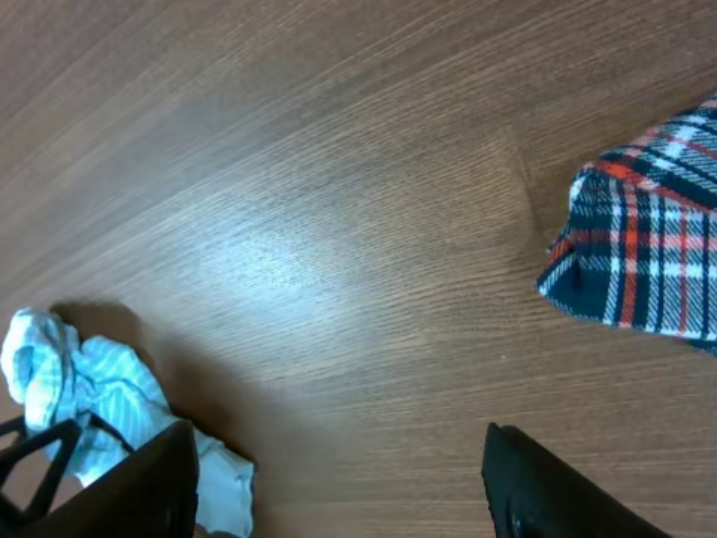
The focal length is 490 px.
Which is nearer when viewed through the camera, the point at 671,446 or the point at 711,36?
the point at 711,36

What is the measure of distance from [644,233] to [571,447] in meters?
0.117

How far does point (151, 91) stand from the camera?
344 millimetres

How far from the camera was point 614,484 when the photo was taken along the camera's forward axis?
242 mm

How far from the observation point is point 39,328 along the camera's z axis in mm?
371

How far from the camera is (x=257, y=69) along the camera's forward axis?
302 mm

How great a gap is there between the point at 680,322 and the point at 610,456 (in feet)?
0.280

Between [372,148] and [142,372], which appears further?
[142,372]

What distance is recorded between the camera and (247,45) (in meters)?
0.303

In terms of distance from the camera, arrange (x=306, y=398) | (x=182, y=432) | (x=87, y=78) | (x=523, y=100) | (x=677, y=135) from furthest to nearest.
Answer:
(x=87, y=78), (x=306, y=398), (x=523, y=100), (x=677, y=135), (x=182, y=432)

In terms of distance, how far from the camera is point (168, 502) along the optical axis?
78 mm

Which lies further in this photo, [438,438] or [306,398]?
[306,398]

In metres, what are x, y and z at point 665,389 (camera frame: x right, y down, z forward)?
(0.143, 0.056, 0.226)

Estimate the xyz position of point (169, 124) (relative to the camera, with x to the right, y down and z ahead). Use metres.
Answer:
(-0.134, -0.102, 0.340)

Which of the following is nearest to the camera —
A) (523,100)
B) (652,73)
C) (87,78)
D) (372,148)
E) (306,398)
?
(652,73)

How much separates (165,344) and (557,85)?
1.040 ft

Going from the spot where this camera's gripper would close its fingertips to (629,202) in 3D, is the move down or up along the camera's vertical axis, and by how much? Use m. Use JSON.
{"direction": "up", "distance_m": 0.062}

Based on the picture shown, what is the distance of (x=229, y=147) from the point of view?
0.320 m

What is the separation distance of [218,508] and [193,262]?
180 mm

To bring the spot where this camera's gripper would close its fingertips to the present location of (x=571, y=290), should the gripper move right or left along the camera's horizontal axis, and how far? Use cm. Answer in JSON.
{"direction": "right", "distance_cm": 9.3}

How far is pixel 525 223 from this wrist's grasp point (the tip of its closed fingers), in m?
0.182

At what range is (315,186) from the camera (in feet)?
0.967

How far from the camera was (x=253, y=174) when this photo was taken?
0.314 meters

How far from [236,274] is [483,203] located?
172mm

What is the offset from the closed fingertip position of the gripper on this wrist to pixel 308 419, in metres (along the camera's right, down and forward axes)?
(-0.032, 0.065, 0.225)

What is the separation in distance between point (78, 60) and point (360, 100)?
0.825 feet

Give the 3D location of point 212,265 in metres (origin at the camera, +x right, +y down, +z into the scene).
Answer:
(-0.102, -0.003, 0.339)
